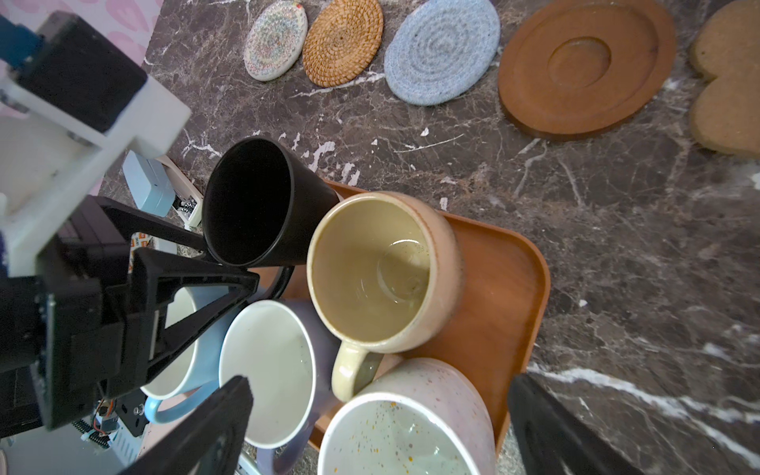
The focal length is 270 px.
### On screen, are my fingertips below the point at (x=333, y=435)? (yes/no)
No

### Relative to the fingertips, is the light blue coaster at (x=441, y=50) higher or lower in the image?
Higher

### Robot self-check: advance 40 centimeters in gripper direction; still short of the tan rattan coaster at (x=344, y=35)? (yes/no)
No

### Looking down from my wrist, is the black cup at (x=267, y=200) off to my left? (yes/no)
Yes

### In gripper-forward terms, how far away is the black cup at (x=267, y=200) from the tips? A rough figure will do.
Around 17 centimeters

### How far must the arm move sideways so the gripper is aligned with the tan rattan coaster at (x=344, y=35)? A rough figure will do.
3 centimeters to the left

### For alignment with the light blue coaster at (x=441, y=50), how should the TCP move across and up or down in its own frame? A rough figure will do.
6 centimeters to the right, 12 centimeters up

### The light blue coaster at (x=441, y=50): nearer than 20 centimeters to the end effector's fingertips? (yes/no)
No

